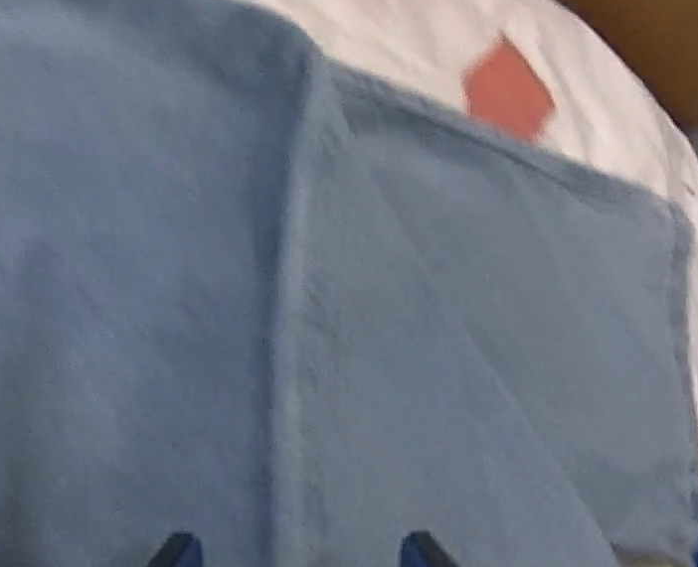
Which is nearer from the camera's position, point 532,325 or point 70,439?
point 70,439

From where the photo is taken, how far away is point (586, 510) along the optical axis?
27.2cm

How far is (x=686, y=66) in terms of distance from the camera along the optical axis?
1.441ft

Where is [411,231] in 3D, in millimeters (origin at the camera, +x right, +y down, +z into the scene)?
(23, -19, 271)

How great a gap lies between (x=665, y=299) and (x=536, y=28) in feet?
0.544

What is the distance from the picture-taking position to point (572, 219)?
0.344 metres

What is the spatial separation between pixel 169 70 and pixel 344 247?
3.19 inches

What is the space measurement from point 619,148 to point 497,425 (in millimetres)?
212

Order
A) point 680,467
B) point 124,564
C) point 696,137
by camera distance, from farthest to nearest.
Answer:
point 696,137 > point 680,467 > point 124,564

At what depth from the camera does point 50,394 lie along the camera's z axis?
0.176m

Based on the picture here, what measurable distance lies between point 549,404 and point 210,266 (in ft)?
0.517

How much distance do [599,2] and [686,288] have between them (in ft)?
0.601

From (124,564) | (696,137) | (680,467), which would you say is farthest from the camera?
(696,137)

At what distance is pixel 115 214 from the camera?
202 millimetres

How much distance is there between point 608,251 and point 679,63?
7.05 inches

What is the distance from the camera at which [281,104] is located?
0.243 m

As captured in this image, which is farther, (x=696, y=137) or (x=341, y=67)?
(x=696, y=137)

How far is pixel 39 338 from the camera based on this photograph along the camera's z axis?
17.8 centimetres

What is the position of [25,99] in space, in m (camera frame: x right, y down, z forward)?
(-0.091, -0.054, 0.191)

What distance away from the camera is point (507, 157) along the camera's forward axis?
12.75 inches

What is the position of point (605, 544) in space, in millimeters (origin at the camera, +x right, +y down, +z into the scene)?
(104, 102, 270)

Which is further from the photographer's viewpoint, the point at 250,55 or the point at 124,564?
the point at 250,55

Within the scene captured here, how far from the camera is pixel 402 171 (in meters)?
0.279
